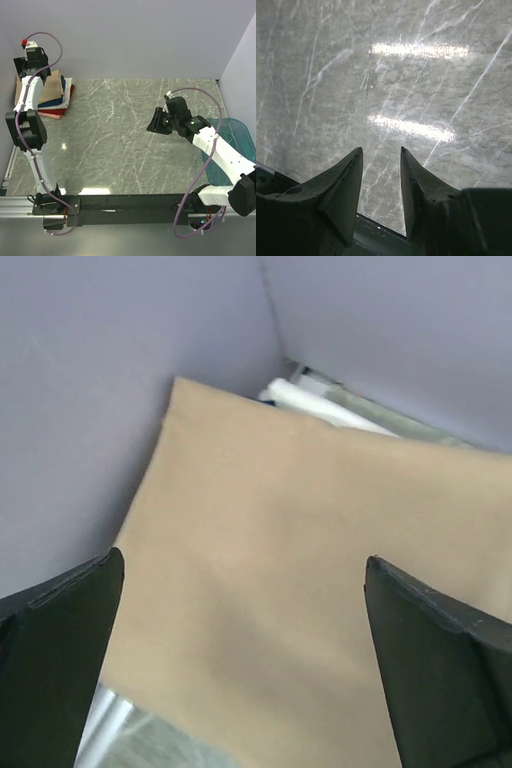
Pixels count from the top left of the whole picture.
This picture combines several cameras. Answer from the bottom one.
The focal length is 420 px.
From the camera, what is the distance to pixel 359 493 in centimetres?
24.9

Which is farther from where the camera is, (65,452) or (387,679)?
(65,452)

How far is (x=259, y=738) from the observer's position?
225 millimetres

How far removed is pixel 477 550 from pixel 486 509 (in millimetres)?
23

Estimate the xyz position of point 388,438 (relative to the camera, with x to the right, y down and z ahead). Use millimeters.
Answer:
(79, -43, 247)

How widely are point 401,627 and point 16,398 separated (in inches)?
7.54

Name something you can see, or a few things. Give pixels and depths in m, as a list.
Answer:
- white t-shirt [296, 395]: 0.311 m
- tan t-shirt [325, 576]: 0.244 m
- pale wall [27, 416]: 0.203 m

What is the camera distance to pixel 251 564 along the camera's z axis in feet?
0.849

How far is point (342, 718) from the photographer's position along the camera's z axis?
21.9 cm

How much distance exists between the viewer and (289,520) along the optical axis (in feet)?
0.849

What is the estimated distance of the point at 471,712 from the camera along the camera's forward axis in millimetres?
73

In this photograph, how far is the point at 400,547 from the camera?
0.237 meters

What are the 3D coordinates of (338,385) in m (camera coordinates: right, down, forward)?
(0.076, -0.116, 0.381)

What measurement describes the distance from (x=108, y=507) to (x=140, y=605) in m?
0.072

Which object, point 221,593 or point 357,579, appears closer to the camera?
point 357,579

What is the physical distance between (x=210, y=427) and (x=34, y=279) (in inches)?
5.02

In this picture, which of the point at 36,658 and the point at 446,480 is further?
the point at 446,480

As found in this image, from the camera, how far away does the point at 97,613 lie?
12.6cm
